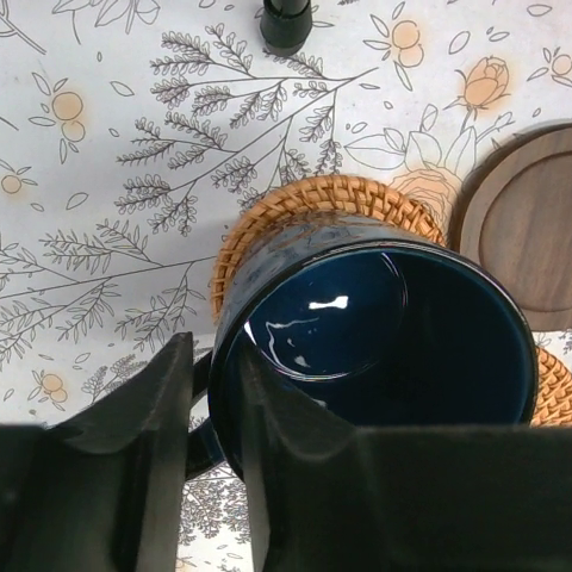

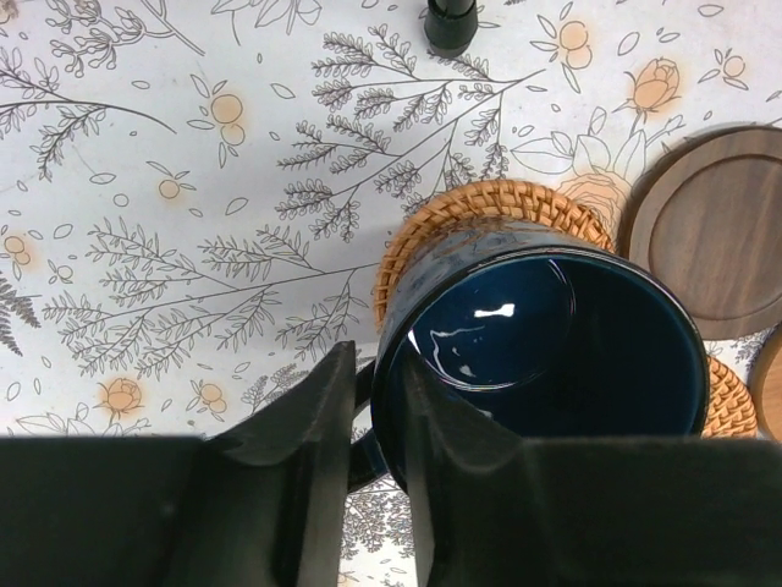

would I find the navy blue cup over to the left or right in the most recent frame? right
